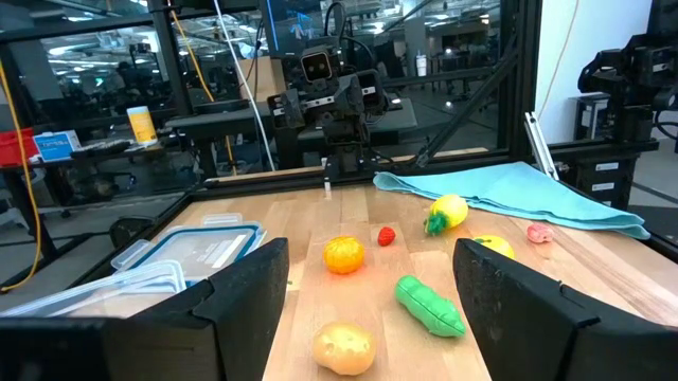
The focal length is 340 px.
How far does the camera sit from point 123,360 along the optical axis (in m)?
0.04

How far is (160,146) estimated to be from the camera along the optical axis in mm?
1903

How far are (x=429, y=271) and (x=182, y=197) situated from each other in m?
0.57

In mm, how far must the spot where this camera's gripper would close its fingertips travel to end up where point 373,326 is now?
256

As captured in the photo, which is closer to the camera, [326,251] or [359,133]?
[326,251]

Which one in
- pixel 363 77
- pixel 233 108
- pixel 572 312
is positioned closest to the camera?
pixel 572 312

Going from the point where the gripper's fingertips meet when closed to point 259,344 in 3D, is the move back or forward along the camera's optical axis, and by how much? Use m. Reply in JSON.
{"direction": "back", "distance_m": 0.030}

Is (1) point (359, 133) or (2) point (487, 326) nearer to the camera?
(2) point (487, 326)

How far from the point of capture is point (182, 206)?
71.8cm

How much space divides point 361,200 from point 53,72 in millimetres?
3990

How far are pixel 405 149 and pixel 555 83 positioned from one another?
2772 millimetres

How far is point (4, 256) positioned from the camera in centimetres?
265.4

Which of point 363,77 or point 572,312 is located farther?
point 363,77

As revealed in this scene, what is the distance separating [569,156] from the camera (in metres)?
0.72

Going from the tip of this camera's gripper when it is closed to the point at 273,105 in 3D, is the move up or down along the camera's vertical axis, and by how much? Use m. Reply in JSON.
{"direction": "up", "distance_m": 0.166}

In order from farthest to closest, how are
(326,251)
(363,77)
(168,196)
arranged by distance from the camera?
(168,196), (363,77), (326,251)

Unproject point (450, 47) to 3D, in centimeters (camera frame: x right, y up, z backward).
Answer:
(109.2, 147.7, -343.0)

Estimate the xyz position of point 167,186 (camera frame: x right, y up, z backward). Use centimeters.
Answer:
(-181.0, 7.2, -354.5)

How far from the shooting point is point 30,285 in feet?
7.24

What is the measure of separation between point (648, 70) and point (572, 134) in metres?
3.02

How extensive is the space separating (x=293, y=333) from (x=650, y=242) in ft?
1.45

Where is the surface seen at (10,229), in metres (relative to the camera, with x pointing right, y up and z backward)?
(-3.025, -0.323, -3.093)

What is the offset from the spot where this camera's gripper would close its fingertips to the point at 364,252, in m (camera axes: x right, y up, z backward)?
(0.021, -0.062, -0.365)

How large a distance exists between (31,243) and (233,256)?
336.1 centimetres

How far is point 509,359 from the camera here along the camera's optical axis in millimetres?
77

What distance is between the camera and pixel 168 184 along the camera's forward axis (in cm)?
354.7

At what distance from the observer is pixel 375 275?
0.42 m
